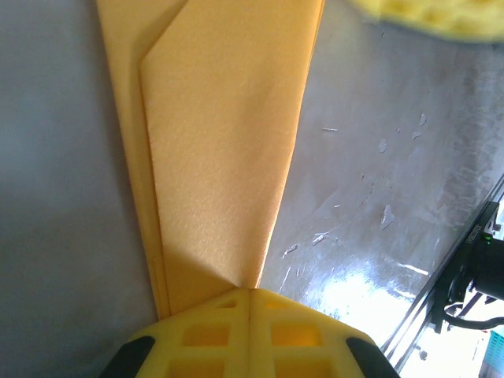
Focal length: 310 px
Query: Where does the orange-yellow paper located at (209, 74) sit laterally compared with the fingertips? Round it. Reply in plain English.
Result: I'd say 1 cm to the left.
